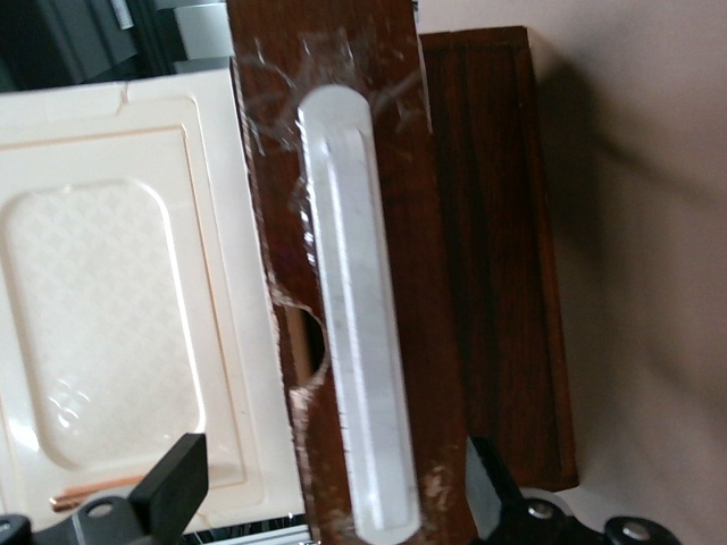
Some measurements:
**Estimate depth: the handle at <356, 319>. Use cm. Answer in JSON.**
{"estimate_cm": 16.3}

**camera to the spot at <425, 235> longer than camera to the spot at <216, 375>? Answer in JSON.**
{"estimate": false}

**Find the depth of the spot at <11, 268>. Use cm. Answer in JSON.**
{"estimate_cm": 30.8}

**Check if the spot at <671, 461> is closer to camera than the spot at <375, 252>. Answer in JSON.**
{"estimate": false}

